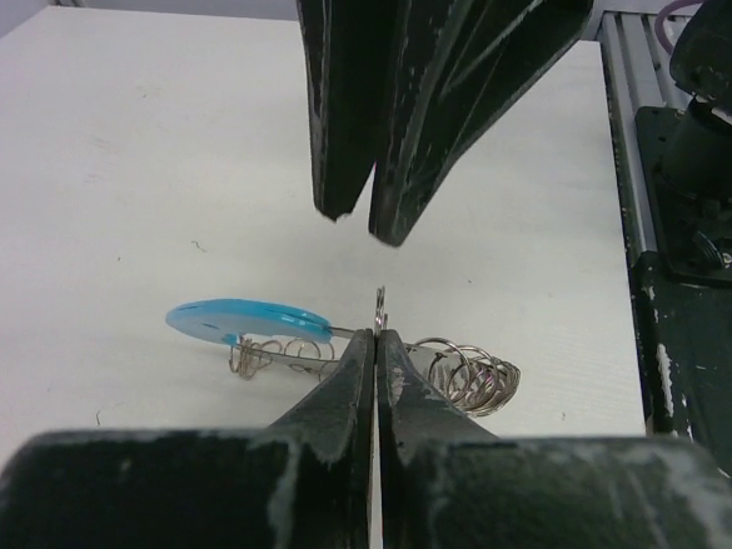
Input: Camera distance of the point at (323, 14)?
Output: The camera is 10.1 centimeters from the point at (323, 14).
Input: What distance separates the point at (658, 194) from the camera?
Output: Maybe 35.8 centimeters.
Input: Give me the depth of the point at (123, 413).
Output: The camera is 28.7 centimeters from the point at (123, 413).
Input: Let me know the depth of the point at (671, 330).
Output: Somewhere near 29.5 centimeters.
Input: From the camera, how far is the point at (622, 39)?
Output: That's 53.4 centimeters.
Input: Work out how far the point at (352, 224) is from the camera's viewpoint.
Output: Looks like 37.2 centimeters.
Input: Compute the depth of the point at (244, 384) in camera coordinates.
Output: 29.3 centimeters or so.
